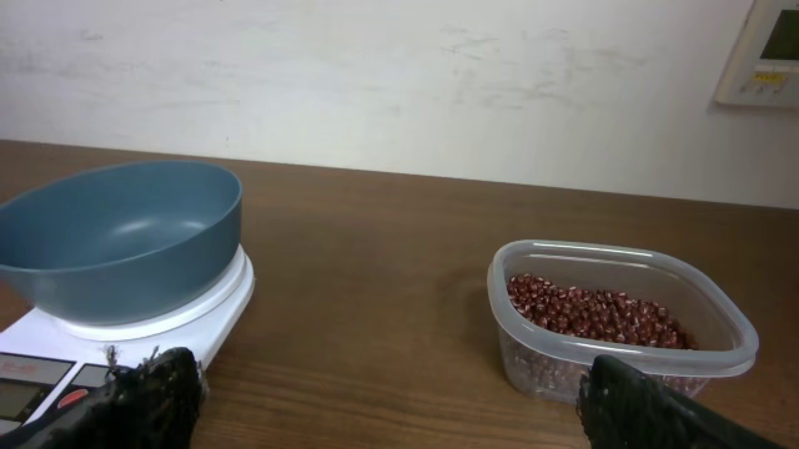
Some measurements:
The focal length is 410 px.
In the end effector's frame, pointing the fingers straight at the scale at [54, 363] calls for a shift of 23.0 centimeters to the left and 12.6 centimeters down.
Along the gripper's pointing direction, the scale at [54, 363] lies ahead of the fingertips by 13.3 centimeters.
